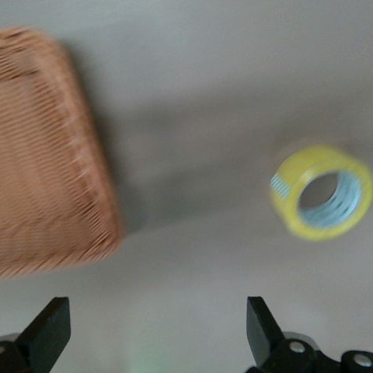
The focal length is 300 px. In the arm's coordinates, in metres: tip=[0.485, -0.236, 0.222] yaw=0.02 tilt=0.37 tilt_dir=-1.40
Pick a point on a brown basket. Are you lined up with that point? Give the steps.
Brown basket: at (5, 156)
Going straight down, the gripper lands at: (157, 158)
Offset right in the image: about -0.177 m
Offset up in the image: about 0.014 m
Image right, in the arm's axes = (cos(yaw), sin(yaw)) = (cos(0.02), sin(0.02)) = (1.000, 0.020)
Image up, in the arm's axes = (-sin(yaw), cos(yaw)) = (-0.020, 1.000)
Move = offset right * image right + offset up * image up = -0.177 * (1.000, 0.020) + 0.014 * (-0.020, 1.000) = (-0.177, 0.010) m
Goal = tip + move = (0.485, -0.236) + (-0.177, 0.010) = (0.308, -0.226) m
Length of the move = sqrt((-0.177)^2 + 0.010^2) = 0.177 m
Lined up (within 0.02 m)? 0.177 >= 0.02, so no
